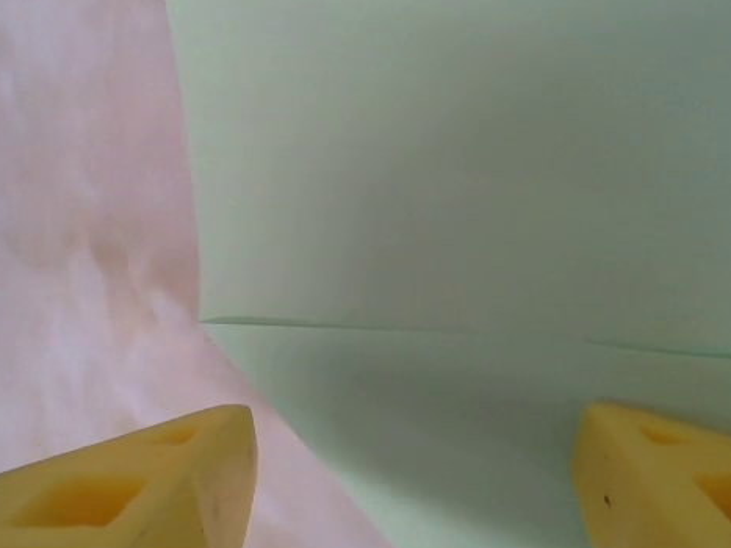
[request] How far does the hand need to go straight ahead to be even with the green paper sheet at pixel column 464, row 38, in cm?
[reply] 2.6 centimeters
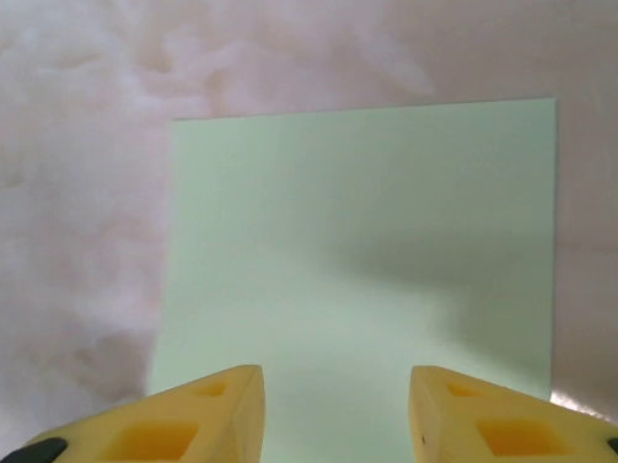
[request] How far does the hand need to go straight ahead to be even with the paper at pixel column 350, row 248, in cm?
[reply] 2.7 centimeters
